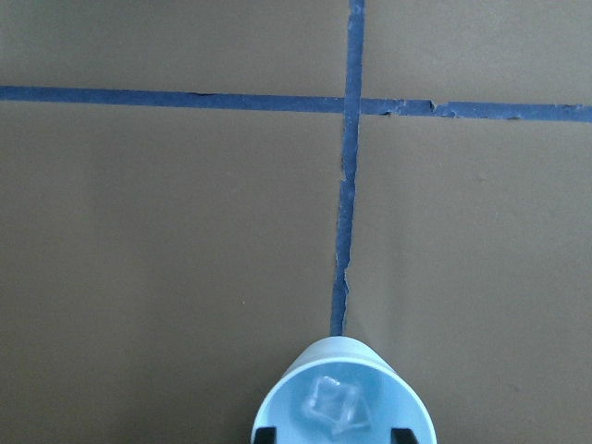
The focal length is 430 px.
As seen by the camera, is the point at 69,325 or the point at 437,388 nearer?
the point at 437,388

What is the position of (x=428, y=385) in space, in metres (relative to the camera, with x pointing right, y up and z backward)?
(0.079, -0.099, -0.256)

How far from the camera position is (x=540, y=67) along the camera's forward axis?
0.840ft

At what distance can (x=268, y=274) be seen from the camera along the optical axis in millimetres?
266

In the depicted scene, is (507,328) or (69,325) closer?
(507,328)

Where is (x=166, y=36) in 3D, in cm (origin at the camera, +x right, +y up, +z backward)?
(-8.4, 11.9, -27.7)

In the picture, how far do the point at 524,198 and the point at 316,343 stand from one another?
15.1cm

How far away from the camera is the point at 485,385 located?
25.3 cm

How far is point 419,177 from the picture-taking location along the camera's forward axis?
260 mm

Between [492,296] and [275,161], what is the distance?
0.15 meters

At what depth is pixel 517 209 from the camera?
0.26 meters

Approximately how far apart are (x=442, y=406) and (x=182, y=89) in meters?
0.25

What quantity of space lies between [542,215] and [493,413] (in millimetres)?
120

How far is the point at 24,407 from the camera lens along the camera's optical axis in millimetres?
277

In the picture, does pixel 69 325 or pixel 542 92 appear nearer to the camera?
pixel 542 92

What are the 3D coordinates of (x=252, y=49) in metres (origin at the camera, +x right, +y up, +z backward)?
(-0.029, 0.109, -0.271)

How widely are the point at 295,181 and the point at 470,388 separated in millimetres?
163

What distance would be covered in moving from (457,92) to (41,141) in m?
0.27

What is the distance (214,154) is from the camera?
0.27m

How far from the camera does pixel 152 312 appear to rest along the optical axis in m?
0.27

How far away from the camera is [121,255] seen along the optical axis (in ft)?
0.90
